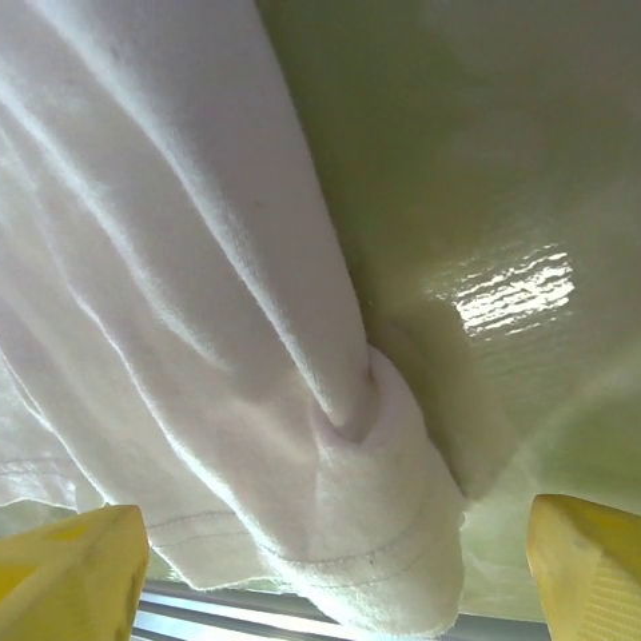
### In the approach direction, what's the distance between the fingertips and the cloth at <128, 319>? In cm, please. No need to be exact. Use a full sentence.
Counting only the direction the gripper points, the cloth is ahead of the jaw tips by 4 centimetres.

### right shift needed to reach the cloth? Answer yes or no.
no

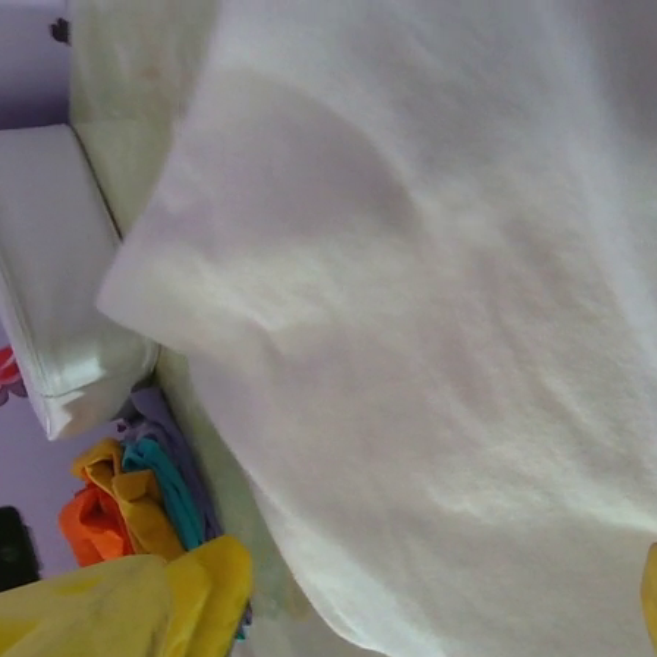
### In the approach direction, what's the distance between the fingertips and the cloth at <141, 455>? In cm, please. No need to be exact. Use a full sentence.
Counting only the direction the gripper points, the cloth at <141, 455> is ahead of the jaw tips by 31 centimetres.

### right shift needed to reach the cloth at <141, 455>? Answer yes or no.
no

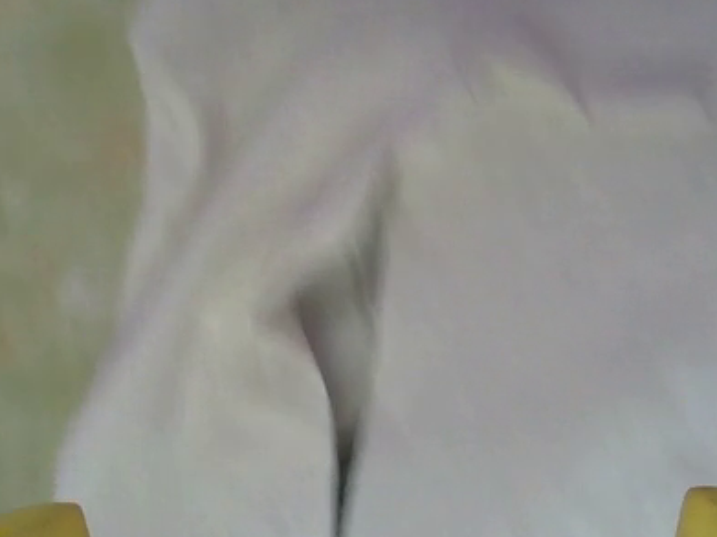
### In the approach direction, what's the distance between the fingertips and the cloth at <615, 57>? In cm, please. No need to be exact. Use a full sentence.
Counting only the direction the gripper points, the cloth is ahead of the jaw tips by 14 centimetres.

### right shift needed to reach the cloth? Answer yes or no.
yes

